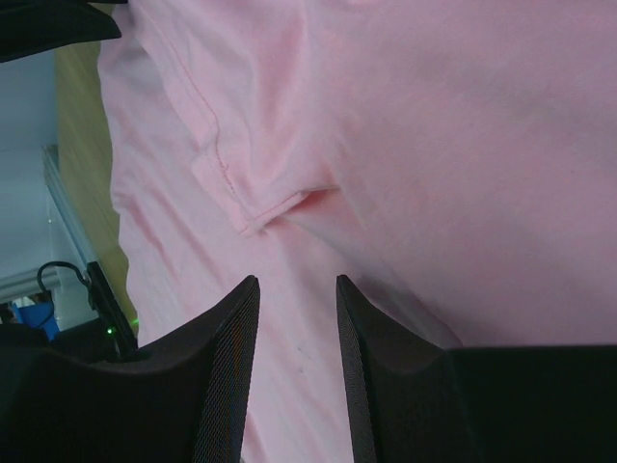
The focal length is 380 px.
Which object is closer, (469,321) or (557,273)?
(557,273)

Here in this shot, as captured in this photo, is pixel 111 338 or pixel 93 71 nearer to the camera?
pixel 93 71

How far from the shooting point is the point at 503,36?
9.1 centimetres

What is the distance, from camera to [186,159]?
220mm

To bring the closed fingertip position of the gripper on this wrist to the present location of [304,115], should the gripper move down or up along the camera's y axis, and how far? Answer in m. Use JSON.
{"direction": "up", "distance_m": 0.064}

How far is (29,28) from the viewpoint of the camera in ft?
0.651

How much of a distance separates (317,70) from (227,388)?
4.19 inches

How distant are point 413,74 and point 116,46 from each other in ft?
0.742

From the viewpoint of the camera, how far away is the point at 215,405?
0.082 meters

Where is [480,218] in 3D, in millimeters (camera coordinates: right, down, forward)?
(48, -4, 106)

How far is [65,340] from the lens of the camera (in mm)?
416

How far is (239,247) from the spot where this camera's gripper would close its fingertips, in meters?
0.063

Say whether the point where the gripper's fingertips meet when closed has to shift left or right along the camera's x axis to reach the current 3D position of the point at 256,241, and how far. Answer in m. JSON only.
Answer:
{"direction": "left", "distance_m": 0.021}

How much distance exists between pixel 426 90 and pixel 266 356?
15.9 centimetres

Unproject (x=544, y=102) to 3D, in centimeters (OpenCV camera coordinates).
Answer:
(5.5, -3.1, 8.9)

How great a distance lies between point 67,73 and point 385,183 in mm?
384

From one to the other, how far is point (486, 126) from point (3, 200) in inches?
27.33

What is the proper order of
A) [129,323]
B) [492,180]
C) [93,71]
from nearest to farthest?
1. [492,180]
2. [93,71]
3. [129,323]

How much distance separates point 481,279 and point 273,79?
106 millimetres

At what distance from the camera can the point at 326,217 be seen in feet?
0.490

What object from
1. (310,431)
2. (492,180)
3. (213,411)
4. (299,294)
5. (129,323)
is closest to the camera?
(213,411)

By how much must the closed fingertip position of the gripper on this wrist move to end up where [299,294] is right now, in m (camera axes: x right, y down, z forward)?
(0.000, 0.008, 0.025)

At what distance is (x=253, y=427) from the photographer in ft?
0.806

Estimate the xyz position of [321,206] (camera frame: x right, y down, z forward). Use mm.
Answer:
(4, -11, 150)

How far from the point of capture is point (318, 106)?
0.452 ft

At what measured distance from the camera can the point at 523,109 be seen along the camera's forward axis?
9.2 centimetres
